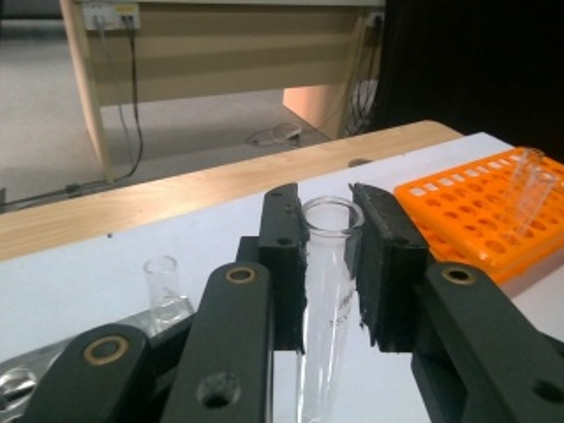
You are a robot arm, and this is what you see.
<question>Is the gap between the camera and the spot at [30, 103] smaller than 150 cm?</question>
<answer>no</answer>
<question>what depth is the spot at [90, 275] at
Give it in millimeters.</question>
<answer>317 mm</answer>
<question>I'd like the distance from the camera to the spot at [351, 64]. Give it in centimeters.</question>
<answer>182.4 cm</answer>
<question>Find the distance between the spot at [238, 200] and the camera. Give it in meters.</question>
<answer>0.423 m</answer>
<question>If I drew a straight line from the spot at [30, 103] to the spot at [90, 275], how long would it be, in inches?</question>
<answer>92.6 in</answer>
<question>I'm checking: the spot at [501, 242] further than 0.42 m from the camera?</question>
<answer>no</answer>
